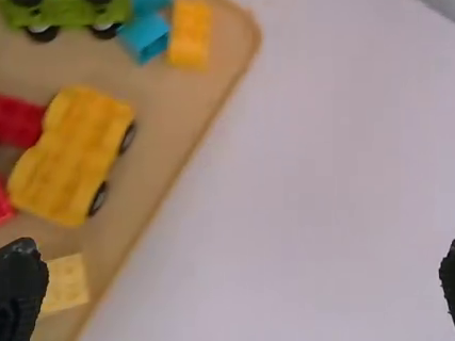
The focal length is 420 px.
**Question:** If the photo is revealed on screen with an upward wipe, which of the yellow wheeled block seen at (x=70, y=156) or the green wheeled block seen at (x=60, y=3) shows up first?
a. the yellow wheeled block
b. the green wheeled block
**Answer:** a.

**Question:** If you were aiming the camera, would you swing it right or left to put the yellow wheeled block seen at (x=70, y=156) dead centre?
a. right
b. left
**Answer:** b.

